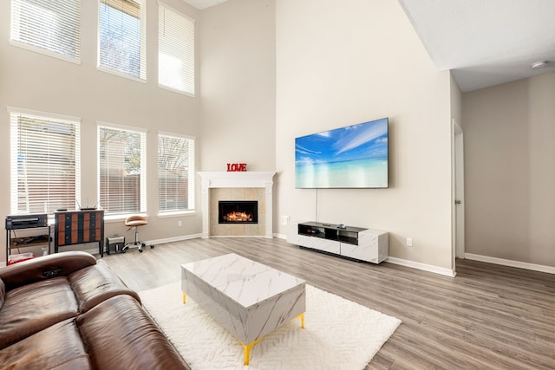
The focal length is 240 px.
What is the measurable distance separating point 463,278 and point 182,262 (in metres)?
4.00

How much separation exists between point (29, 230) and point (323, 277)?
4.69 m

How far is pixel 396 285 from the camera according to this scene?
294 cm

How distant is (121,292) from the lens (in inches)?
67.0

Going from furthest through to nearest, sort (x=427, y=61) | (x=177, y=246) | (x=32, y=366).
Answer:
(x=177, y=246)
(x=427, y=61)
(x=32, y=366)

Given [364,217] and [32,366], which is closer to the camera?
[32,366]

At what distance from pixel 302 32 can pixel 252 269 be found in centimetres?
490

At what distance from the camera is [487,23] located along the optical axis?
2.25m

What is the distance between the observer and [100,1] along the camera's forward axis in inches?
182

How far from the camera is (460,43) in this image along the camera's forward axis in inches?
103

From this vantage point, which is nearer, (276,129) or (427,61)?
(427,61)

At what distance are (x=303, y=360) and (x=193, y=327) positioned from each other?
988mm

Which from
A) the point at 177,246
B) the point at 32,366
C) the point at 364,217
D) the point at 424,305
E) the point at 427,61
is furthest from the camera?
the point at 177,246

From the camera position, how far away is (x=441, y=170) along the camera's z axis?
3309mm

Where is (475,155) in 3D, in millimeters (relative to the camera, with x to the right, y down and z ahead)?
(3203, -477, 3902)

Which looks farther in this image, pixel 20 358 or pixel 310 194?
pixel 310 194

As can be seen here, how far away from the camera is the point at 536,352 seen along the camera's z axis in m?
1.79

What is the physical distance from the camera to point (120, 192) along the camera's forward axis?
481cm

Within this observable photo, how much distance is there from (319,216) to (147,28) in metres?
5.41

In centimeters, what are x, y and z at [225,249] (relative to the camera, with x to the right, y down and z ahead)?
(-99, 123, 464)

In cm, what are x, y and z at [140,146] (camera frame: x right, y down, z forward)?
(-288, -82, 509)

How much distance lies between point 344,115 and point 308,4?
258 cm

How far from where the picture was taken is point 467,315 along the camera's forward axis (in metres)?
2.26
